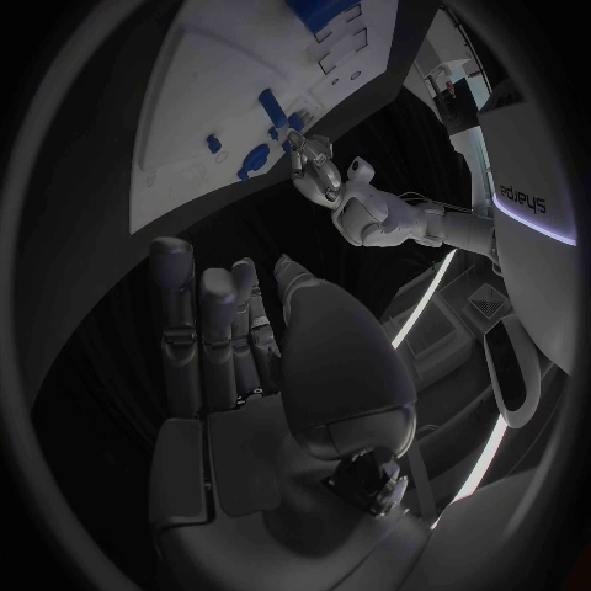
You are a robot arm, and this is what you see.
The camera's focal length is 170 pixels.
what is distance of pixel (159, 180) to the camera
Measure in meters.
0.144 meters.
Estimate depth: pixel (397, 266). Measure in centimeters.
120.3 centimeters.
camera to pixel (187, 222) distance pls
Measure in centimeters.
32.4 centimeters.
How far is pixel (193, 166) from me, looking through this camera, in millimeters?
181 millimeters.
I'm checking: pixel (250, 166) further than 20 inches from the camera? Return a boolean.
False
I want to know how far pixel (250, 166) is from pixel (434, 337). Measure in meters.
2.760 meters.
